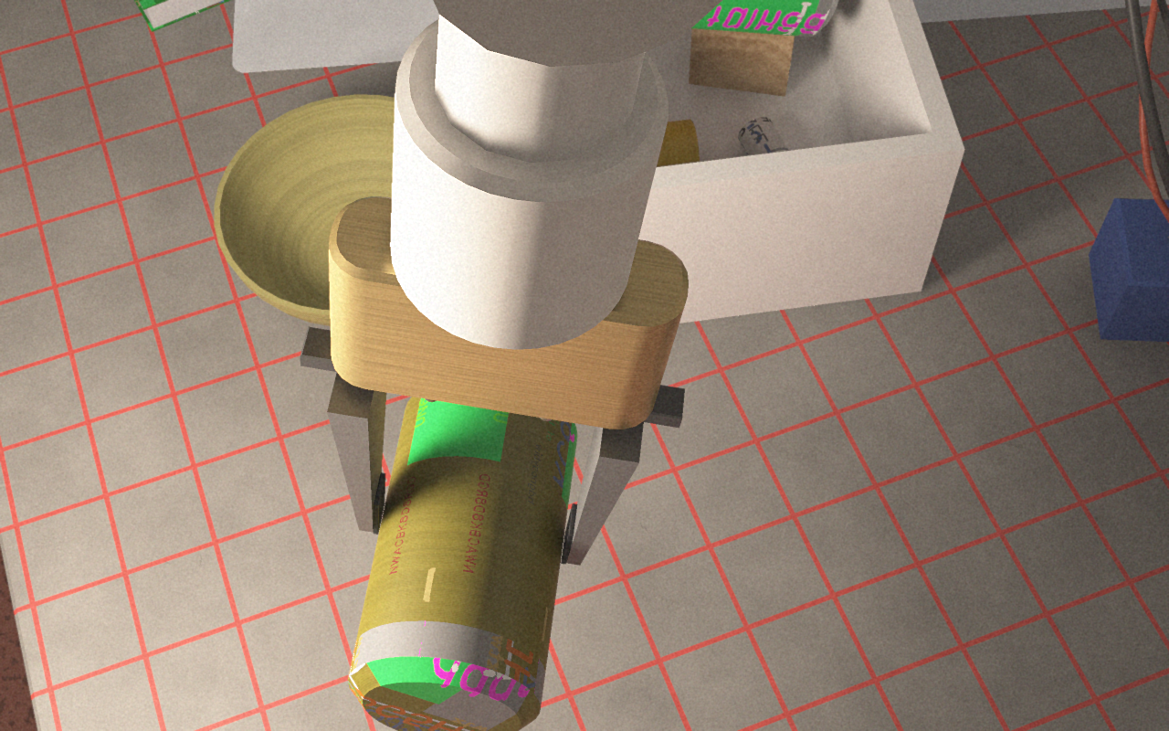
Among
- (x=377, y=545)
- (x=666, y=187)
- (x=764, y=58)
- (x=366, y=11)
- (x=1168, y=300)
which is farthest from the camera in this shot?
(x=366, y=11)

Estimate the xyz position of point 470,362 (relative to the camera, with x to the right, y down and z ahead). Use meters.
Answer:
(-0.031, -0.001, 0.426)

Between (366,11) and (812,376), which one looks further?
(366,11)

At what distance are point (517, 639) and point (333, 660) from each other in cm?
25.1

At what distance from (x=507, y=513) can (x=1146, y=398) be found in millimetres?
418

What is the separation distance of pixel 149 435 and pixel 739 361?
307 mm

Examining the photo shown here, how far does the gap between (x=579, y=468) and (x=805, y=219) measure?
0.547 ft

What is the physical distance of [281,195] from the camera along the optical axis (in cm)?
84.4

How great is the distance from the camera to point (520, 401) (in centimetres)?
44.0

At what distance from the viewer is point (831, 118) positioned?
34.82 inches

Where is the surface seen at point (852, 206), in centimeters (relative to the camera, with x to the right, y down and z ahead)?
(13.1, -7.7, 75.0)

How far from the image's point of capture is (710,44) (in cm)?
86.7

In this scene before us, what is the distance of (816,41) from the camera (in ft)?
3.00

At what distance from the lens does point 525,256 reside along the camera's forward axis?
1.166 ft

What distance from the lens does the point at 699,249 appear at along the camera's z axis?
762 mm

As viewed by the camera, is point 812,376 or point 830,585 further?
point 812,376

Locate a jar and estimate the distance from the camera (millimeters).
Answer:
[465,570], 502 millimeters

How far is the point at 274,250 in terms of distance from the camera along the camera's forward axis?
2.731 ft
